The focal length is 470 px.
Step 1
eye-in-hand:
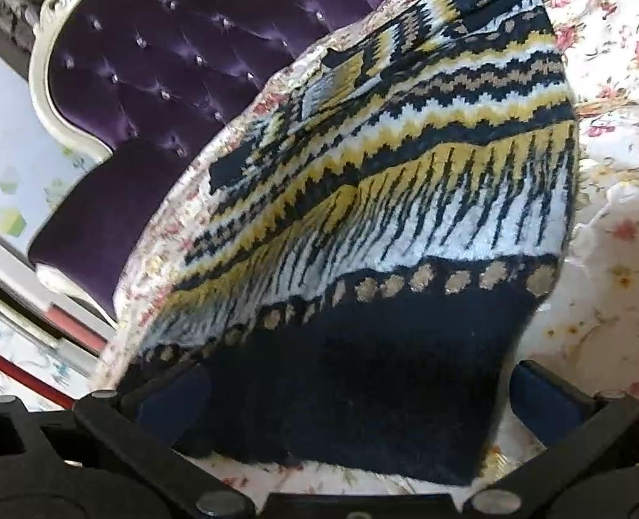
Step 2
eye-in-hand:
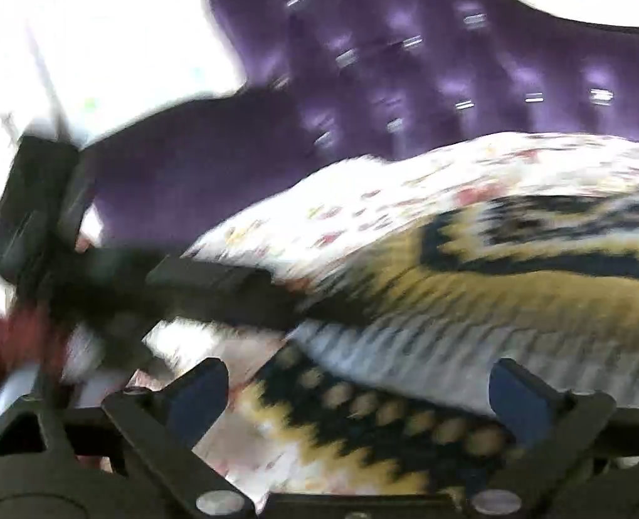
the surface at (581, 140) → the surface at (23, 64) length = 32.2 in
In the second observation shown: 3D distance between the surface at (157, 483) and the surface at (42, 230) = 5.9 in
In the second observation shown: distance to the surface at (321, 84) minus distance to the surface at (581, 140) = 8.6 in
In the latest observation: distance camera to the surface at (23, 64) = 24.4 in
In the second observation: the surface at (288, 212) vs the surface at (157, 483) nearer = The surface at (157, 483)
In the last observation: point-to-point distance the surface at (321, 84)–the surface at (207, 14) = 8.3 in
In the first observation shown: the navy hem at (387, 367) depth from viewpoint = 6.6 in
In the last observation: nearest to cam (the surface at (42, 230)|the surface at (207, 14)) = The surface at (42, 230)
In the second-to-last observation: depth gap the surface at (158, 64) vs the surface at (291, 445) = 25.9 in
